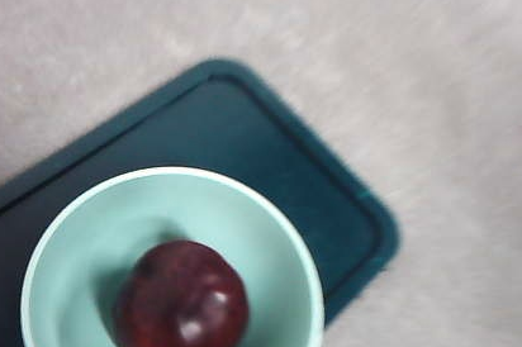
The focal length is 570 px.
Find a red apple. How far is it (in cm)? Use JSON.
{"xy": [181, 303], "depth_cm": 23.6}
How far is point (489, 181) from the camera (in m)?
0.37
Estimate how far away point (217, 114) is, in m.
0.34
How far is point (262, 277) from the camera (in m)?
0.28
